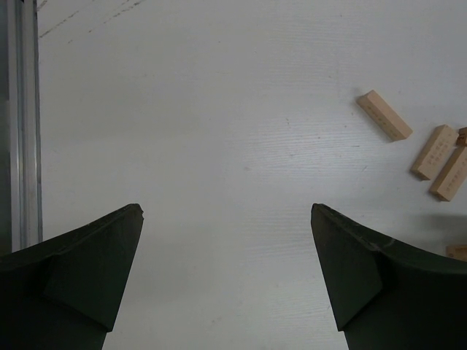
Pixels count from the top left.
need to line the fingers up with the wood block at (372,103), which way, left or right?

right

